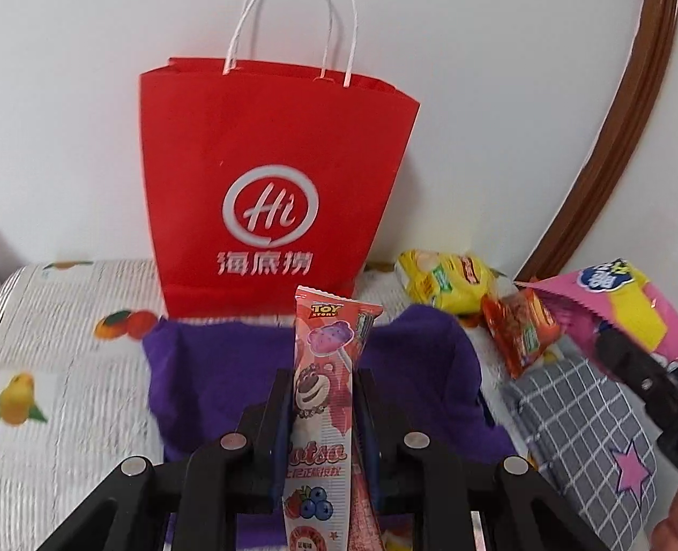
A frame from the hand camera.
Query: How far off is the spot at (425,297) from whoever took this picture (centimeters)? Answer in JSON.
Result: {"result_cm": 43.5}
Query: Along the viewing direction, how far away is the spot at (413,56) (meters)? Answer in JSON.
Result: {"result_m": 0.310}
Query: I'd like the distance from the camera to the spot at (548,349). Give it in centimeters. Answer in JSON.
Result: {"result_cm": 46.7}
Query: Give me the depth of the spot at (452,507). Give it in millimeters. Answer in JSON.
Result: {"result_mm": 53}
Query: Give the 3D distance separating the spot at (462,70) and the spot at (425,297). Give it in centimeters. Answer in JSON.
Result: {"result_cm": 30.5}
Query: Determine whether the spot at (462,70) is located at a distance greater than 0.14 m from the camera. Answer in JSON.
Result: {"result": true}
